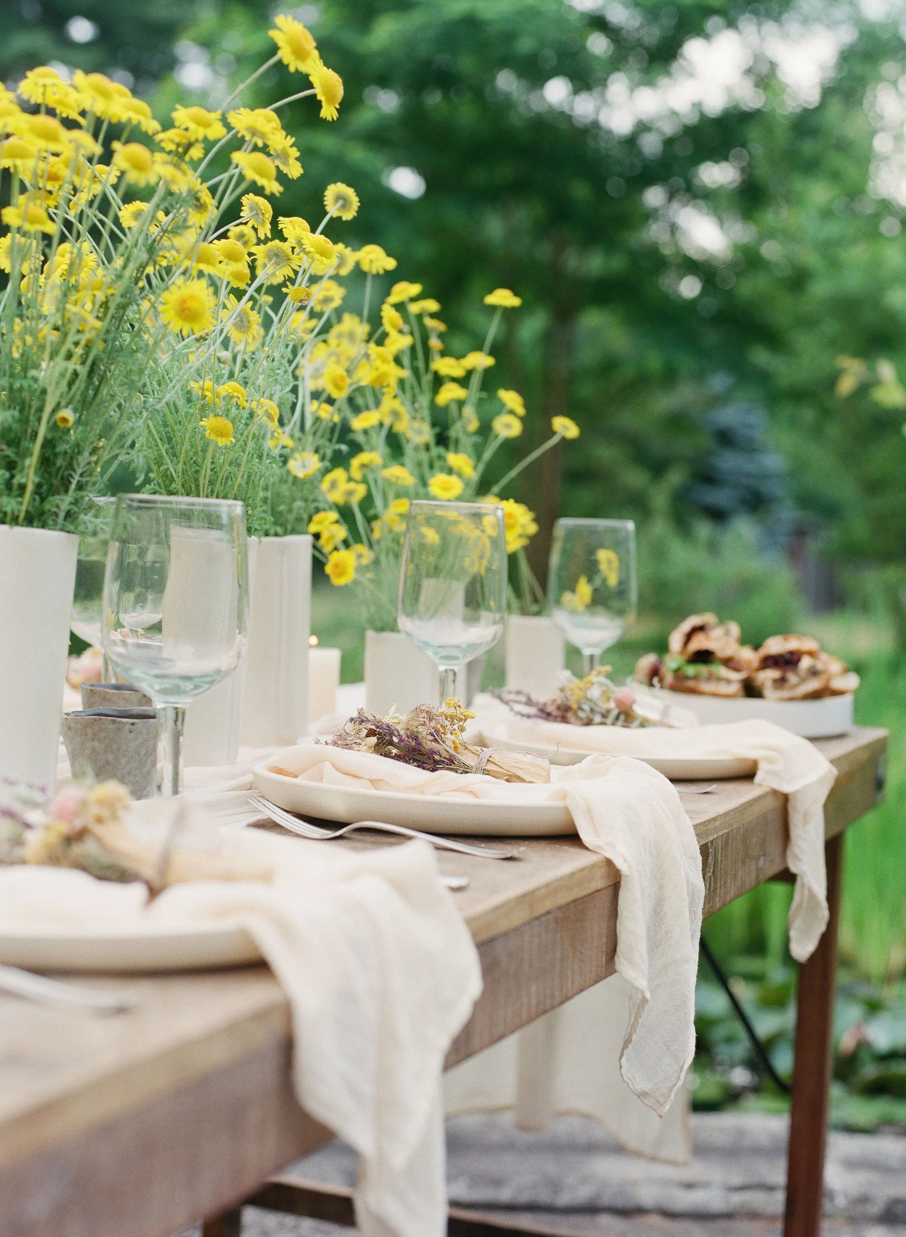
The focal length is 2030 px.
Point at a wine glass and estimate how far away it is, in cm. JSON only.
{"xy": [176, 605], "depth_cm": 141.2}
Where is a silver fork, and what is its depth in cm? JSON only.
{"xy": [368, 824], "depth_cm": 143.5}
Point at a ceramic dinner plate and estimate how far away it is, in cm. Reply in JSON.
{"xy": [412, 809], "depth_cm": 147.7}
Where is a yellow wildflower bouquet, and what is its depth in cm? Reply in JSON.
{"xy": [411, 436], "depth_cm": 222.6}
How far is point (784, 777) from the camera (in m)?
1.849
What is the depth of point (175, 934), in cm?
112.5
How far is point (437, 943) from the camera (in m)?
1.180
